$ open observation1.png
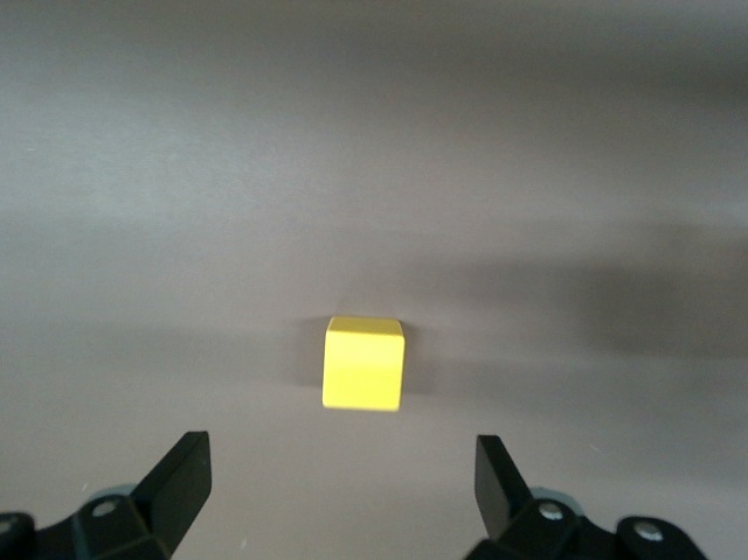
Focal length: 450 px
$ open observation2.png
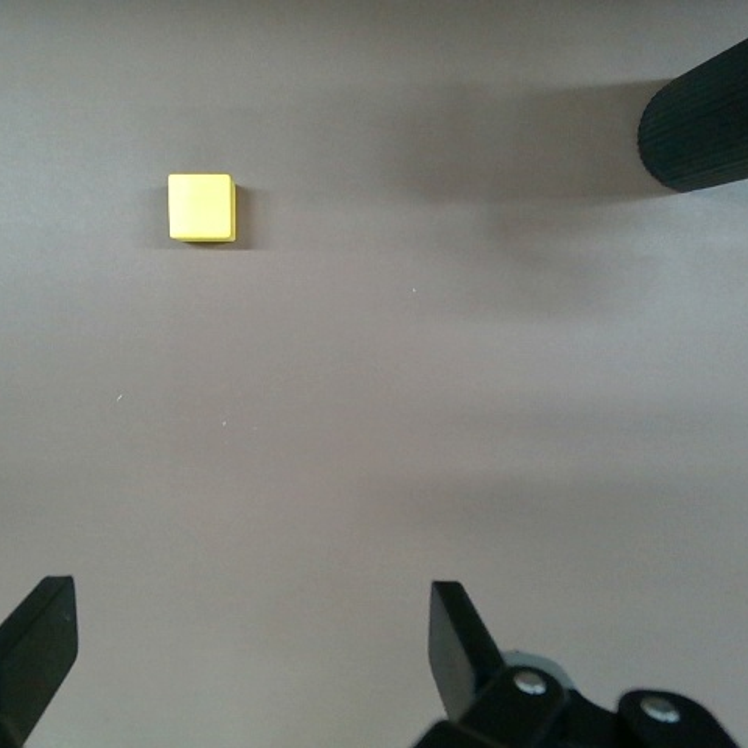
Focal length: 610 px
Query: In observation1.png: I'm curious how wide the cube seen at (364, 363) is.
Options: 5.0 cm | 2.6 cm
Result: 5.0 cm
